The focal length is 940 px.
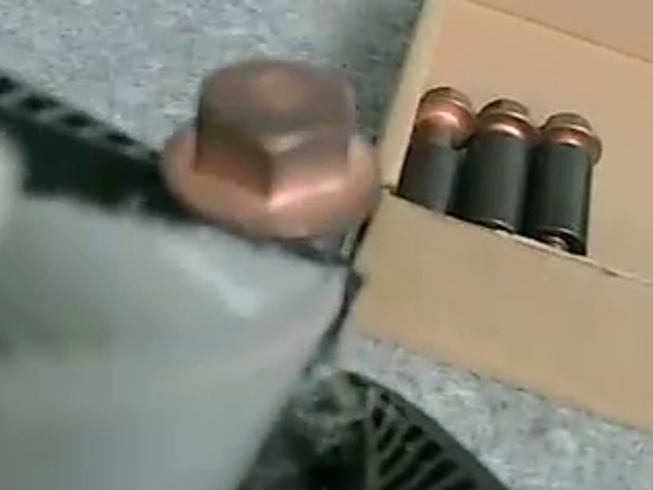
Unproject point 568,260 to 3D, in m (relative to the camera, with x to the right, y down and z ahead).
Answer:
(0.050, 0.003, 0.193)

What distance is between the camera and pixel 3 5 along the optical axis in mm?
275

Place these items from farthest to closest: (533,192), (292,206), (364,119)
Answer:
(364,119) > (533,192) > (292,206)

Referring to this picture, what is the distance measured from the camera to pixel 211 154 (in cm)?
8.0

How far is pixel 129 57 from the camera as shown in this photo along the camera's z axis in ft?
0.896

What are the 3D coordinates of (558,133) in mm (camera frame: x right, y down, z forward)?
(65, -31, 263)

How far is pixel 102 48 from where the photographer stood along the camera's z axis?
27.3 cm

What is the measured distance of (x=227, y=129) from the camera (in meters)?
0.076

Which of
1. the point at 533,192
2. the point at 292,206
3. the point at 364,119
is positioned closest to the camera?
the point at 292,206

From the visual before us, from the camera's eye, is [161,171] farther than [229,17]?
No

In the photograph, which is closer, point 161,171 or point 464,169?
point 161,171

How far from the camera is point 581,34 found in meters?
0.325

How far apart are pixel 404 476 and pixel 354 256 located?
108mm

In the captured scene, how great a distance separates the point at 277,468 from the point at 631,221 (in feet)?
0.620

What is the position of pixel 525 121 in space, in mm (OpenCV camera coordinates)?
(56, -35, 262)

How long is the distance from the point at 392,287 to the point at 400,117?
0.127 feet

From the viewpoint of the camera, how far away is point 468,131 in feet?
0.863

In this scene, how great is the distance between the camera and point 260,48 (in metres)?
0.289

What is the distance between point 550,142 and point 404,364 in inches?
3.18

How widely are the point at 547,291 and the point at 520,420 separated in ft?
0.128

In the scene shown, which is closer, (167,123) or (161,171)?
(161,171)

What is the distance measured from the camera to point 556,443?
223 millimetres

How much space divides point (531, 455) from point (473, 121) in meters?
0.095
